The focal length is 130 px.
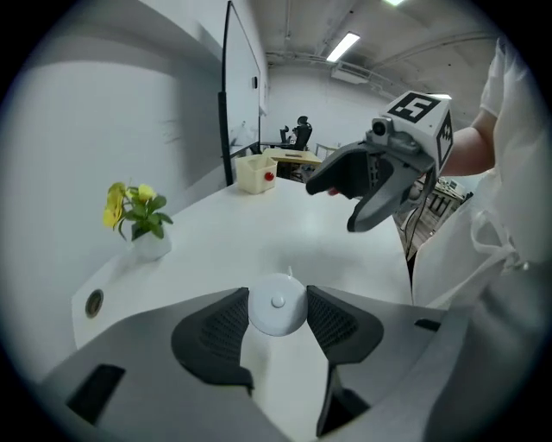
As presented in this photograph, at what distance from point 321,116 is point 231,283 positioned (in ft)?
15.82

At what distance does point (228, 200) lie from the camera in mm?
396

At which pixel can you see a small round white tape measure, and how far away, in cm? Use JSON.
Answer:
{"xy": [278, 303], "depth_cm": 10.2}

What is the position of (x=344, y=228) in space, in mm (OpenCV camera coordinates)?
(177, 18, 310)

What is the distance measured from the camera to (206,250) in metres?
0.24

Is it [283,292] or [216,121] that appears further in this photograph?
[216,121]

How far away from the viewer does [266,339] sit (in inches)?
5.17

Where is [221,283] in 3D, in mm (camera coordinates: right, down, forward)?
(-89, 101, 190)

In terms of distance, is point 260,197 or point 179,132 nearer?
point 260,197

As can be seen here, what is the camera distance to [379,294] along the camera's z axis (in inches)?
6.70

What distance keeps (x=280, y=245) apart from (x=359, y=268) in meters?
0.16

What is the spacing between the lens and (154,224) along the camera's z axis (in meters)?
0.16

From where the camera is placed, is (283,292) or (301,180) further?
(301,180)

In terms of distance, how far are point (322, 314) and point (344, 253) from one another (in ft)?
0.65

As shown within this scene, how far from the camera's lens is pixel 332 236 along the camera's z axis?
0.940ft

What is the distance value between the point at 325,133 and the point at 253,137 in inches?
140.66

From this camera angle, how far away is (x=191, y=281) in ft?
0.61

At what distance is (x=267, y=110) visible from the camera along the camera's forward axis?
10.963 feet
